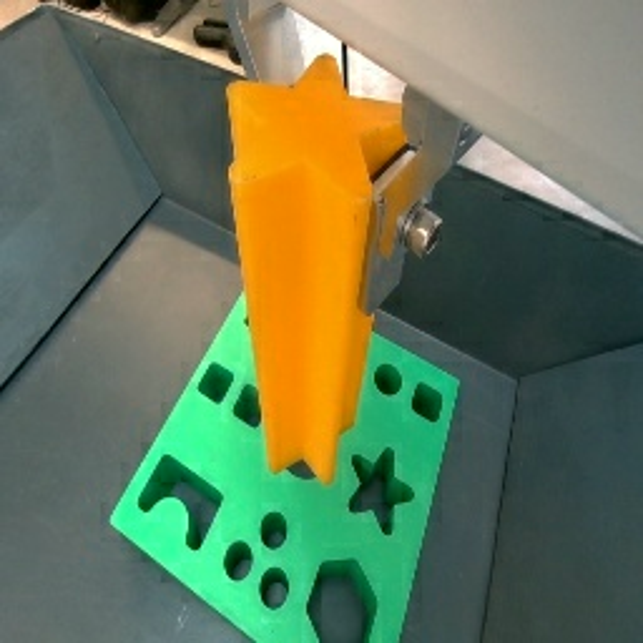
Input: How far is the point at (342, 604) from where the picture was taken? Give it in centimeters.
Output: About 32.9cm
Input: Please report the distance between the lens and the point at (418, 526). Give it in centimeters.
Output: About 31.8cm
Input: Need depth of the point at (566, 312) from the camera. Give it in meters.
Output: About 0.377m
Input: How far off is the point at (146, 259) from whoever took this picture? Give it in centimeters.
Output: About 49.7cm
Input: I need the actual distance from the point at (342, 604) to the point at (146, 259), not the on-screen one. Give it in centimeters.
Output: About 37.6cm
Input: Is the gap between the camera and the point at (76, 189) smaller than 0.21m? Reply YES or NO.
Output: NO
